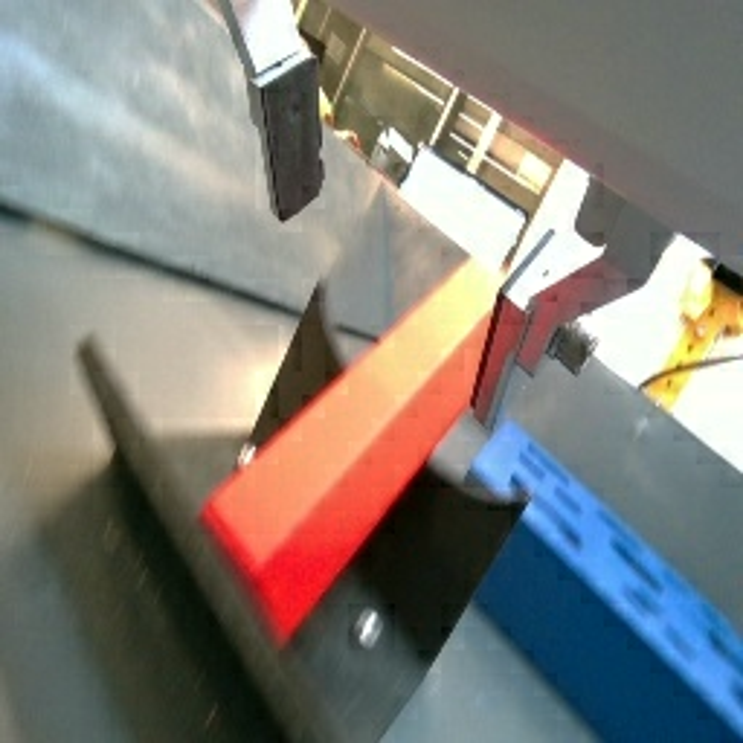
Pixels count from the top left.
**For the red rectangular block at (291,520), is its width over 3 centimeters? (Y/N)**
Y

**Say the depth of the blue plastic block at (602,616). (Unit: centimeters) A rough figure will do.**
23 centimeters

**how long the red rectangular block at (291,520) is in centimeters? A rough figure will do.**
14 centimeters

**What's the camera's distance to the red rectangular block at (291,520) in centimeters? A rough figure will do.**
12 centimeters

